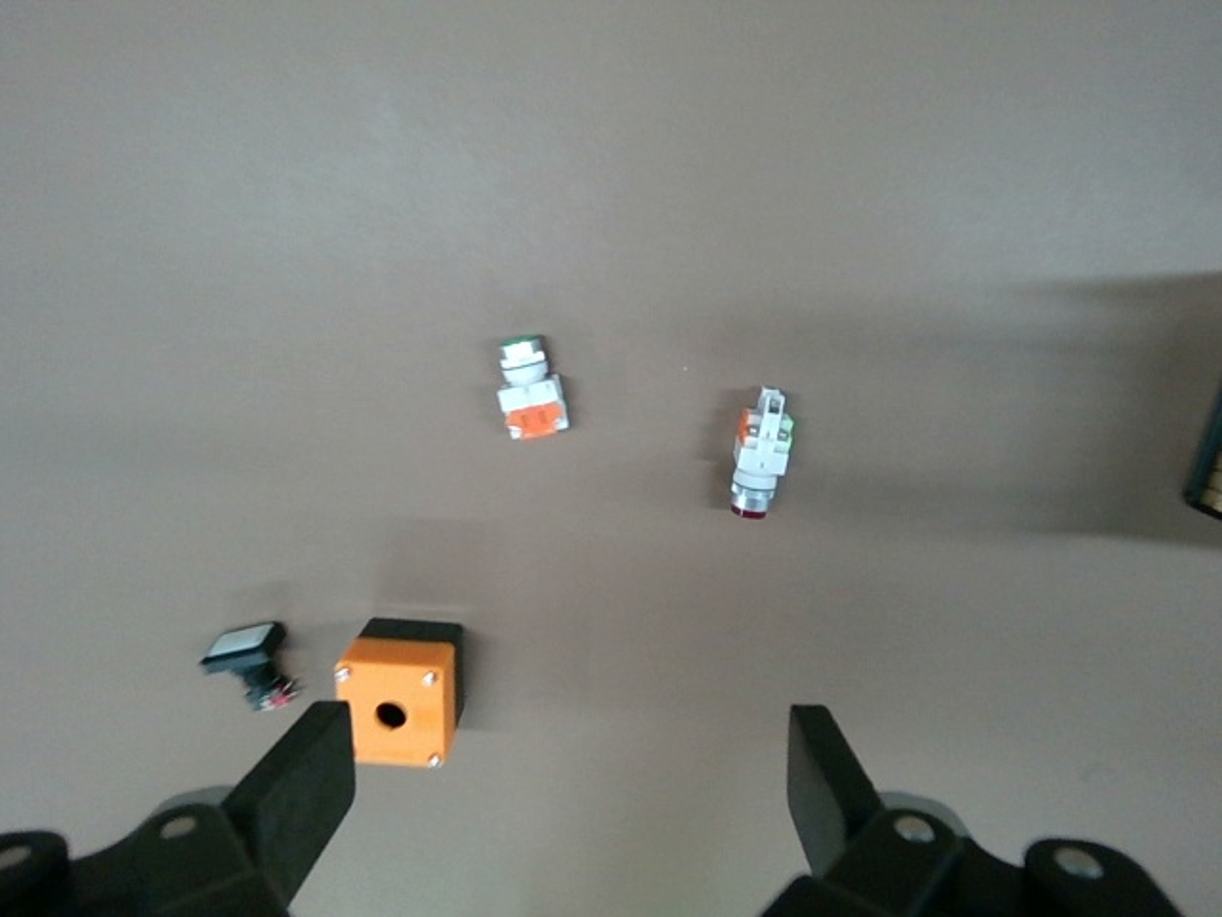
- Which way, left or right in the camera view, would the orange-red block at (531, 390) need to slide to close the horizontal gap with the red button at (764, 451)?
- Right
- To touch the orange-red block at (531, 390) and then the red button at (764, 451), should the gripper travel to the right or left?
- Right
